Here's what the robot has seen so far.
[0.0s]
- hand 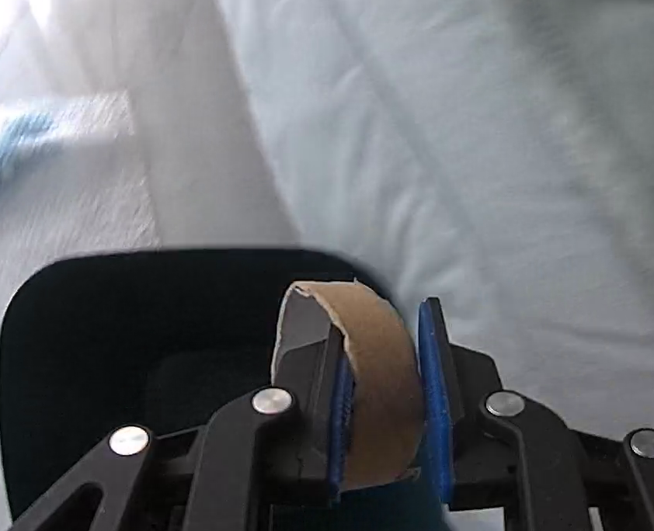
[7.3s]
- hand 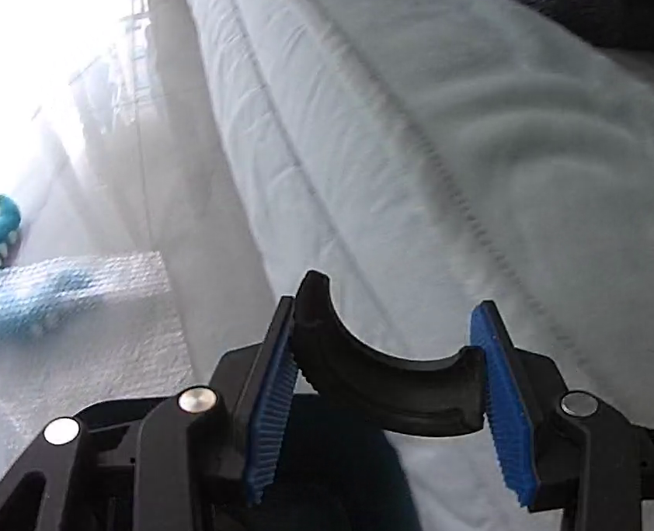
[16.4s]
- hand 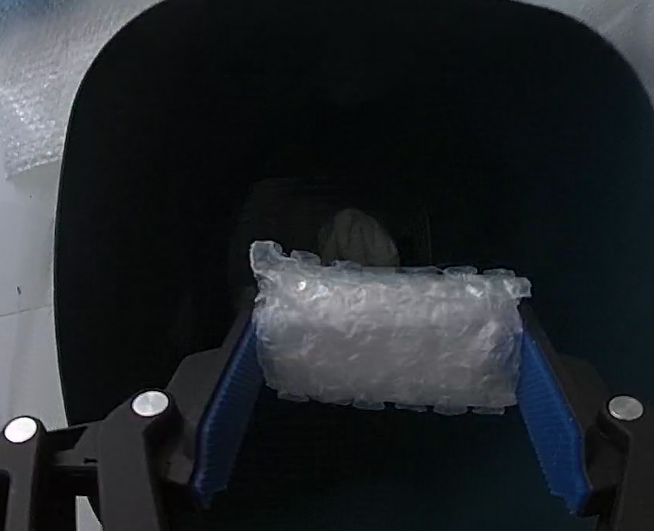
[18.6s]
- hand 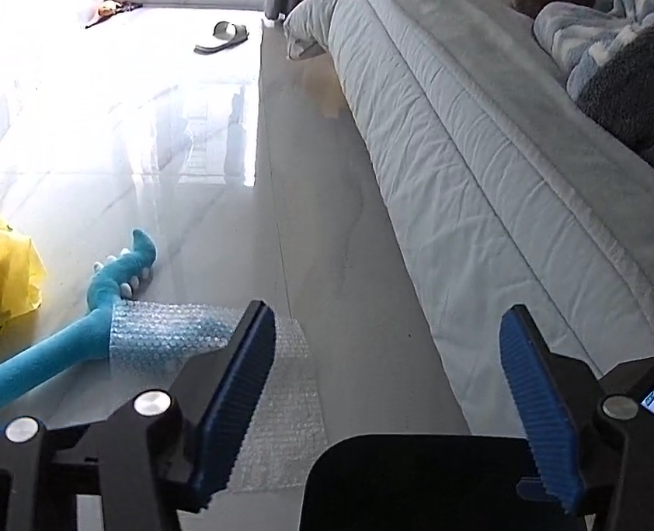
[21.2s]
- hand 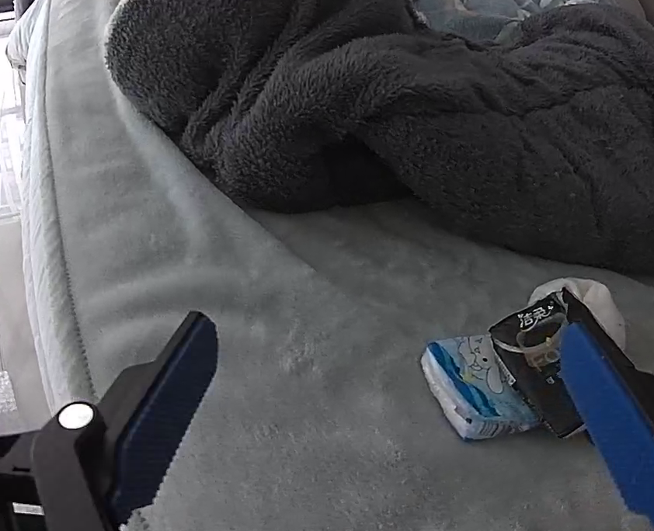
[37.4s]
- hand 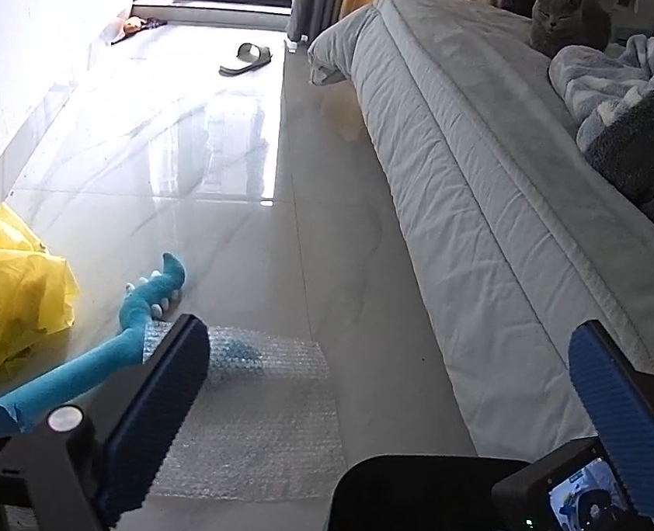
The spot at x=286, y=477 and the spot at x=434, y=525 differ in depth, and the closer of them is the spot at x=434, y=525.
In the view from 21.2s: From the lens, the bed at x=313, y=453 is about 19.9 cm away.
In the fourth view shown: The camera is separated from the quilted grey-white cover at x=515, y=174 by 43.0 cm.
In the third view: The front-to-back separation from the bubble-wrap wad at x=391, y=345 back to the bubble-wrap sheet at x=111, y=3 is 29.6 cm.
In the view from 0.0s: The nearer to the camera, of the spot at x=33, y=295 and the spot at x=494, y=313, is the spot at x=494, y=313.
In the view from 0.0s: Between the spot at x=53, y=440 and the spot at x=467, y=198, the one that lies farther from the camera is the spot at x=53, y=440.
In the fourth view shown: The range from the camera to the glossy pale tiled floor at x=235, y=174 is 101.2 cm.
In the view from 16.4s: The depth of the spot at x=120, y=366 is 16.5 cm.
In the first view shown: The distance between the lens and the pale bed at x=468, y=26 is 14.5 cm.
